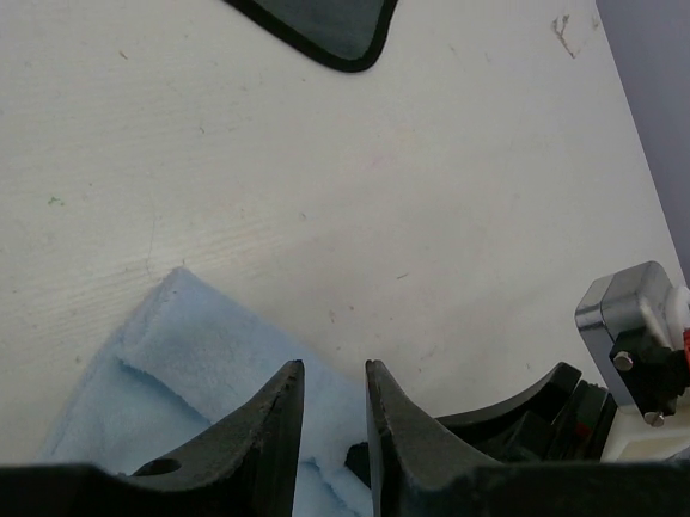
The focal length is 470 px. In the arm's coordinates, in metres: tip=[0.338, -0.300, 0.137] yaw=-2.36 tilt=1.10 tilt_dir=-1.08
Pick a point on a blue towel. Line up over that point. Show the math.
Blue towel: at (193, 352)
Where the gripper would land: (244, 369)
Error right in the picture ≈ -0.025 m
Error up in the picture ≈ 0.008 m
Picture right, in the arm's axes = (cos(yaw), sin(yaw)) = (cos(-2.36), sin(-2.36)) = (-0.710, -0.704)
Picture up, in the arm's axes = (-sin(yaw), cos(yaw)) = (0.704, -0.710)
Move = error right · picture right + error up · picture up = -0.025 · (-0.710, -0.704) + 0.008 · (0.704, -0.710) = (0.023, 0.012) m
Target = tip + move = (0.338, -0.300) + (0.023, 0.012) = (0.361, -0.288) m
Length of the move = √(0.023² + 0.012²) = 0.026 m
Lined up to begin with (within 0.02 m)? 0.026 ≥ 0.02, so no
